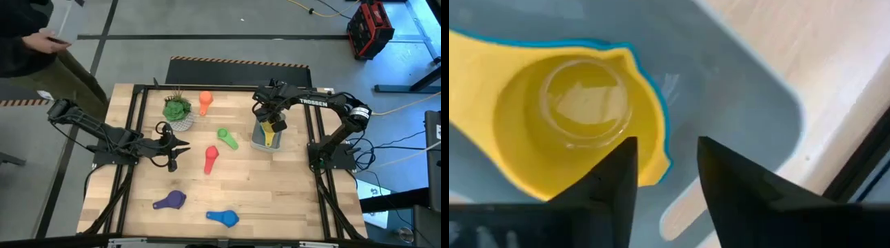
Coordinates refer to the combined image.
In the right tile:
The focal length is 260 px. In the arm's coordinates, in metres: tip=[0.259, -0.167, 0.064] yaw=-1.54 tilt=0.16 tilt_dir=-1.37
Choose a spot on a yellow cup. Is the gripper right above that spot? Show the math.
Yellow cup: pixel (572, 117)
Going straight down, the gripper lands at: (660, 138)
Error right in the picture ≈ -0.045 m
Error up in the picture ≈ -0.007 m, after correcting for the viewing angle (in raw pixels, the point is above the landing spot)
Picture right, in the arm's axes = (cos(yaw), sin(yaw)) = (cos(-1.54), sin(-1.54)) = (0.031, -1.000)
Picture up, in the arm's axes = (-sin(yaw), cos(yaw)) = (1.000, 0.031)
Move = error right × picture right + error up × picture up = -0.045 × (0.031, -1.000) + (-0.007) × (1.000, 0.031) = (-0.008, 0.045) m
New position = tip + move = (0.259, -0.167) + (-0.008, 0.045) = (0.251, -0.122) m
Length of the move = √((-0.008)² + 0.045²) = 0.046 m
Lined up (within 0.02 m)? 0.046 ≥ 0.02, so no
